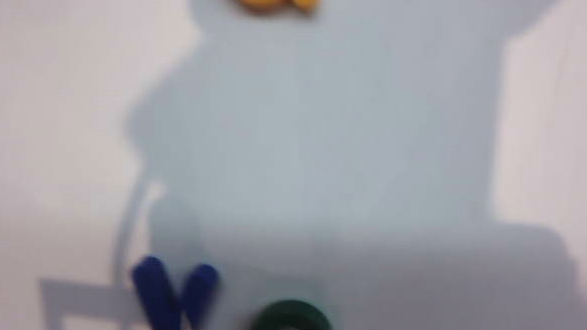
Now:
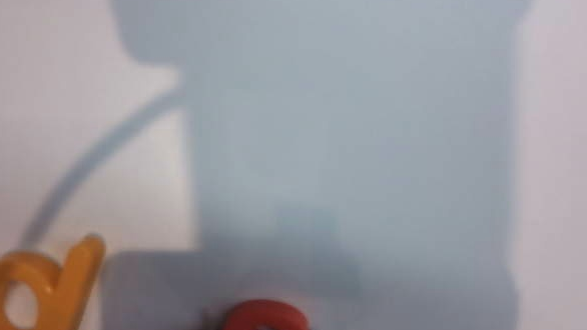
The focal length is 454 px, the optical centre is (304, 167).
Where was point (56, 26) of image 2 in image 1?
out of view
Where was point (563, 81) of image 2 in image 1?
out of view
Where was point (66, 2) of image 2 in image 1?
out of view
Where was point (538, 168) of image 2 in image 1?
out of view
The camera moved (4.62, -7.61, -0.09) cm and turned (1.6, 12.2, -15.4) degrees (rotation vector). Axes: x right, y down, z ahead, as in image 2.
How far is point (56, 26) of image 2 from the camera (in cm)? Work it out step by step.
In image 1: out of view, so can't triangulate
Depth ~ 9.1 cm
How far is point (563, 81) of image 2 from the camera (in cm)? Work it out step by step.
In image 1: out of view, so can't triangulate
Depth ~ 9.0 cm
